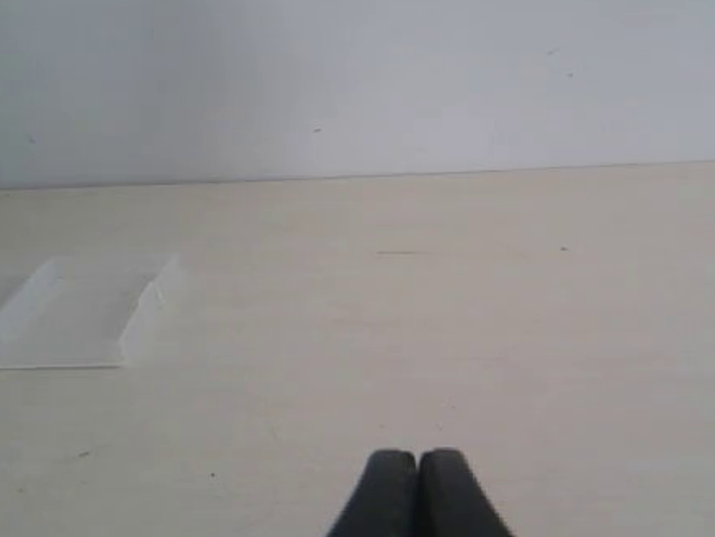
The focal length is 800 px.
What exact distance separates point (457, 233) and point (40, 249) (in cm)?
31.8

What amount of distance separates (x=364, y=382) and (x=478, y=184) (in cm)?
27.9

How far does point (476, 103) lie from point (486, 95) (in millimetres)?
11

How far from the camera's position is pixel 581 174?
682 mm

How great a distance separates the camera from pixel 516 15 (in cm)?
63.3

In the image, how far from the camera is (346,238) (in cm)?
61.6

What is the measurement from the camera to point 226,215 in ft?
2.19

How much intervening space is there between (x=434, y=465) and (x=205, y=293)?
0.47 m

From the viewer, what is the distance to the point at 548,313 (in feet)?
1.65

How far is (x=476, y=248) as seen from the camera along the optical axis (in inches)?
23.10

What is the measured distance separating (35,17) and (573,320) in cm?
49.1

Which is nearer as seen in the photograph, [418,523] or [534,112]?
[418,523]

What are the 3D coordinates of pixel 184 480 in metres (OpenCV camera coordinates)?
(-0.085, 0.105, 0.405)

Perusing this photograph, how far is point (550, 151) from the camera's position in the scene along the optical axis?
27.18 inches

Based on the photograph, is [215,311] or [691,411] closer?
[691,411]

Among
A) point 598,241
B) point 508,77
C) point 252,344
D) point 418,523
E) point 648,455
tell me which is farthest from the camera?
point 508,77

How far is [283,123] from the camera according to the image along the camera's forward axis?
70.4 centimetres

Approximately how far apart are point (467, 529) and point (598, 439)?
337 mm

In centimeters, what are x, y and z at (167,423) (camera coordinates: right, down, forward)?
(-10.2, 8.4, 44.5)

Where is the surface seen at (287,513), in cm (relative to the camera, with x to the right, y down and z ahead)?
(-3.3, 11.5, 38.0)

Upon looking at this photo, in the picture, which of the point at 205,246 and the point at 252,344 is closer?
the point at 252,344

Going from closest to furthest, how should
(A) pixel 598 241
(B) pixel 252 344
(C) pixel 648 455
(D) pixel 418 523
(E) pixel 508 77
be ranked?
(D) pixel 418 523, (C) pixel 648 455, (B) pixel 252 344, (A) pixel 598 241, (E) pixel 508 77

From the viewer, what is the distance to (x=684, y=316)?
0.49 meters
